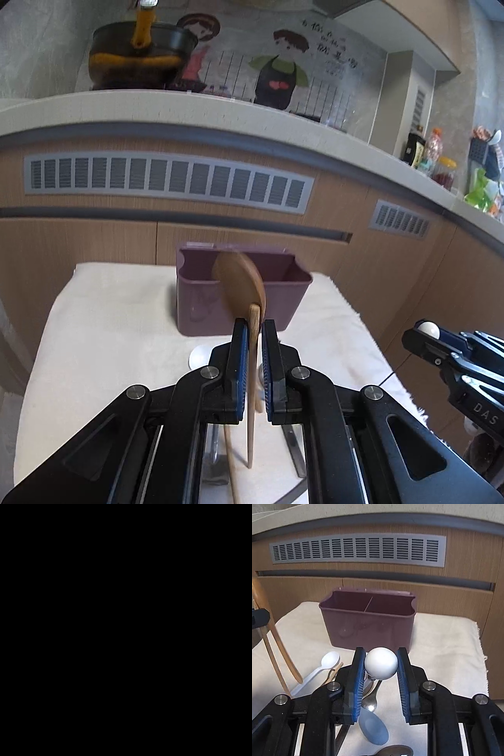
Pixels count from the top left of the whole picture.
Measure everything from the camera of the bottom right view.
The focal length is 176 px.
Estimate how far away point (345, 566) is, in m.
0.50
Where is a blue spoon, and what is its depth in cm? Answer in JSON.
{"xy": [374, 727], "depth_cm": 20.9}
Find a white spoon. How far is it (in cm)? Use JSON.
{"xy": [324, 666], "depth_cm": 33.4}
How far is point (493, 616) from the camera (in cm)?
43.7
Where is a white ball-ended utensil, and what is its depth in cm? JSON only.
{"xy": [380, 663], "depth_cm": 10.4}
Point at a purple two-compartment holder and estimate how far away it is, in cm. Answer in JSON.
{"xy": [370, 624], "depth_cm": 32.4}
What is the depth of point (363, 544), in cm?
45.1
